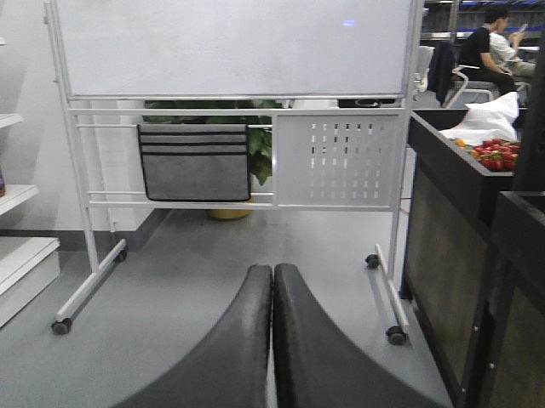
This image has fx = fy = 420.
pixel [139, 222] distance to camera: 7 feet
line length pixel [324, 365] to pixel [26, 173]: 7 feet
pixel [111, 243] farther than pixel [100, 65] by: 2 feet
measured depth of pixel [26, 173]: 7 feet
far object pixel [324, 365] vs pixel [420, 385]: pixel [420, 385]
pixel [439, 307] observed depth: 4 feet
